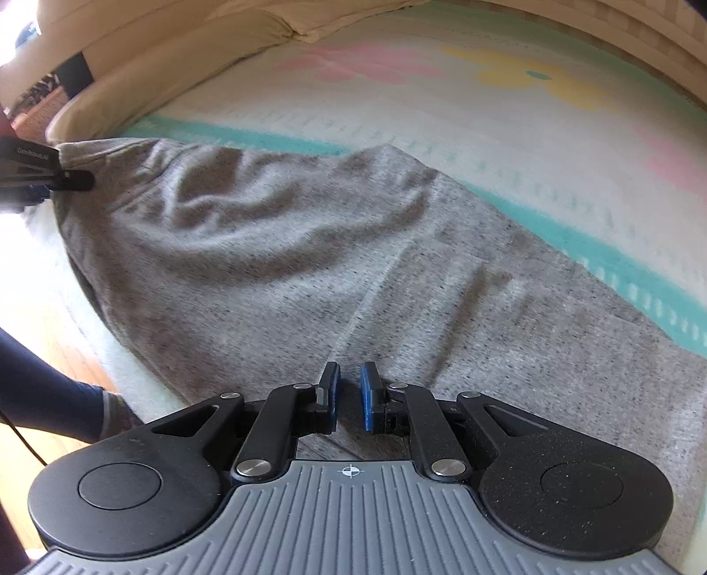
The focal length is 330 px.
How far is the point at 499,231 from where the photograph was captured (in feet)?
0.622

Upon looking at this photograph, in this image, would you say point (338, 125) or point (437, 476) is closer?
point (437, 476)

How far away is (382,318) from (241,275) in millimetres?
89

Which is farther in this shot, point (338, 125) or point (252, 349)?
point (338, 125)

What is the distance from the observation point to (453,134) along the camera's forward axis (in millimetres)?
303

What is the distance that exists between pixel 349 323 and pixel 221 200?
14.0cm

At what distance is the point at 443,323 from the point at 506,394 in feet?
0.156

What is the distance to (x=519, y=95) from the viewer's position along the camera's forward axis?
357 mm

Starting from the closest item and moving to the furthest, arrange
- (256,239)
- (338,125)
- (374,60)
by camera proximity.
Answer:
1. (256,239)
2. (338,125)
3. (374,60)

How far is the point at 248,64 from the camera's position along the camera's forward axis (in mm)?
514

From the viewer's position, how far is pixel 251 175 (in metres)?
0.238

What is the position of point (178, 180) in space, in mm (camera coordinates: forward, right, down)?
(230, -138, -102)

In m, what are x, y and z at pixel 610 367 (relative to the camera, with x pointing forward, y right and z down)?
(0.132, 0.144, 0.035)

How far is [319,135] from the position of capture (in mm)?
321

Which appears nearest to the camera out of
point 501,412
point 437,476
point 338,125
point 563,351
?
point 437,476

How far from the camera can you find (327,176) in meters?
0.232

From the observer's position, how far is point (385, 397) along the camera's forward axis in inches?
4.06

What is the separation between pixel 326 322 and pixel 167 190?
0.592 feet

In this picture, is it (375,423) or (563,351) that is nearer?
(375,423)

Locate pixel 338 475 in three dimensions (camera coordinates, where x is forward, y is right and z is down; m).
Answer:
(0.057, -0.002, 0.033)

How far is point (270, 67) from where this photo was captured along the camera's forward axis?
480 mm

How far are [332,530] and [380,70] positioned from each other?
55.2 centimetres

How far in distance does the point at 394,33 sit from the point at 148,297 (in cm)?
74.3
